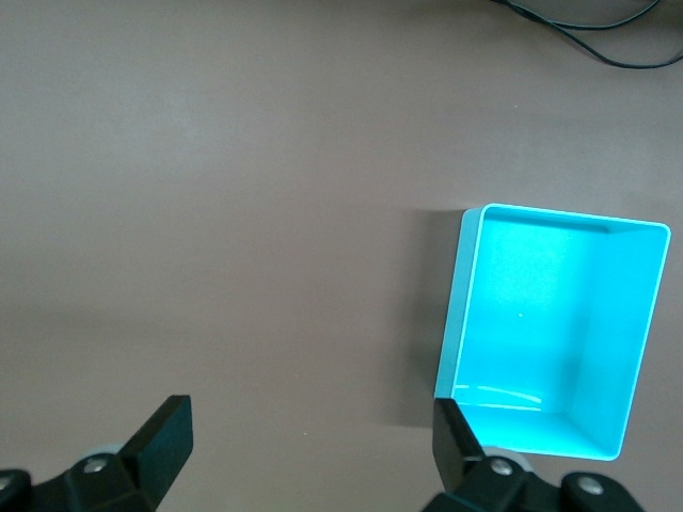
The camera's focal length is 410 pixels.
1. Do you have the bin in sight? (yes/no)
Yes
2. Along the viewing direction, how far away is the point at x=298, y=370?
Approximately 623 mm
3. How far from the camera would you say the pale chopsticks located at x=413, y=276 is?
The camera can't see the pale chopsticks from here.
